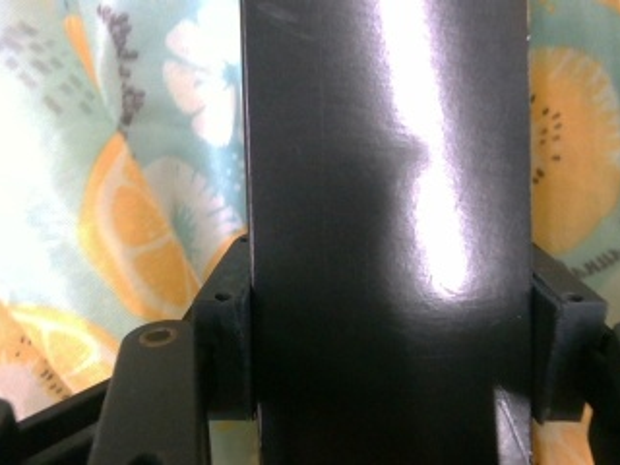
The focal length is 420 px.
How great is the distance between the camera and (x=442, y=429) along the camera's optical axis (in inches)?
2.93

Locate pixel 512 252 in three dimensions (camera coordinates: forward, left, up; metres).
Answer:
(0.074, -0.037, -0.004)

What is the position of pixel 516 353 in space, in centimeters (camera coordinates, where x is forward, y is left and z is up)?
(7.4, -3.8, -2.2)

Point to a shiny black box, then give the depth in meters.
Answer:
[384, 194], 0.075 meters

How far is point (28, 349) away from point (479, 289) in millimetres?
114

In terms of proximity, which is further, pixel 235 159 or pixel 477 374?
pixel 235 159

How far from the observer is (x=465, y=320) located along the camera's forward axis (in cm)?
7.4

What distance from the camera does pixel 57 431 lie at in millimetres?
64

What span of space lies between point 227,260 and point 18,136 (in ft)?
0.229

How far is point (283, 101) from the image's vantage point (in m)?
0.076

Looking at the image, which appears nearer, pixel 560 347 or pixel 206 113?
pixel 560 347

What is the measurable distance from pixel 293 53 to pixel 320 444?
71mm

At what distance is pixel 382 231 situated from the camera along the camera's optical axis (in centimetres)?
7.5

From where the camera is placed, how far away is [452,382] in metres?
0.074

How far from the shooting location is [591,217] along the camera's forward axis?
0.119m

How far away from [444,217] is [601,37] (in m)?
0.092

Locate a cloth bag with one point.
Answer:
[80,194]

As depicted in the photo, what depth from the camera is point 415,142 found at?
75mm
